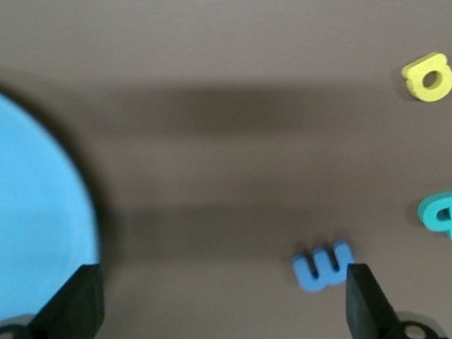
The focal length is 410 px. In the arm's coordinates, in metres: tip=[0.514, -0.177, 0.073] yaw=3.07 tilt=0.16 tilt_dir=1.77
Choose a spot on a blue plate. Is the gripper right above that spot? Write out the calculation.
Blue plate: at (3, 226)
Going straight down, the gripper lands at: (228, 184)
Offset right in the image ≈ -0.132 m
Offset up in the image ≈ -0.018 m
Image right, in the arm's axes = (cos(yaw), sin(yaw)) = (cos(3.07), sin(3.07)) = (-0.997, 0.072)
Image up, in the arm's axes = (-sin(yaw), cos(yaw)) = (-0.072, -0.997)
Move = offset right × image right + offset up × image up = -0.132 × (-0.997, 0.072) + (-0.018) × (-0.072, -0.997) = (0.133, 0.008) m
Target = tip + move = (0.514, -0.177) + (0.133, 0.008) = (0.647, -0.169) m
Distance to move = √(0.133² + 0.008²) = 0.133 m
Lined up (within 0.02 m)? 0.133 ≥ 0.02, so no
